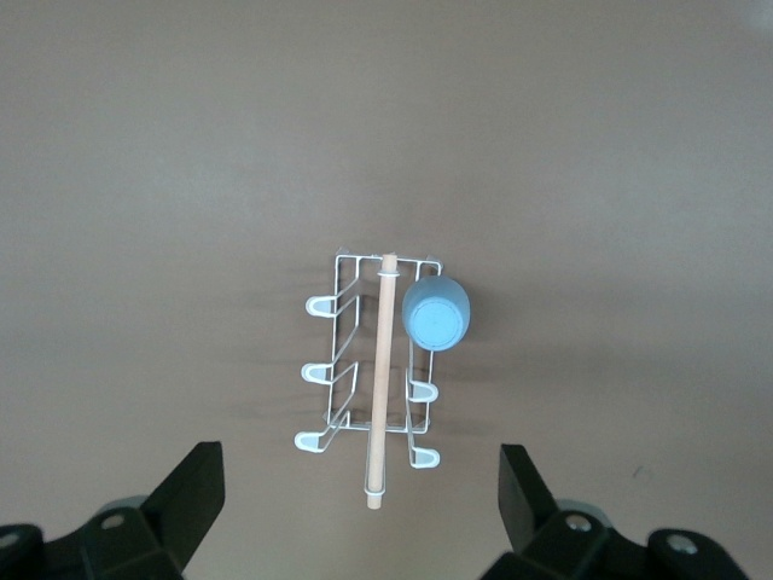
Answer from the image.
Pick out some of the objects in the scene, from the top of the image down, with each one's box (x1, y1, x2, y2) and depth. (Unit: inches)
white wire cup rack: [295, 249, 443, 499]; 24.1 in
blue plastic cup: [402, 276, 470, 352]; 17.8 in

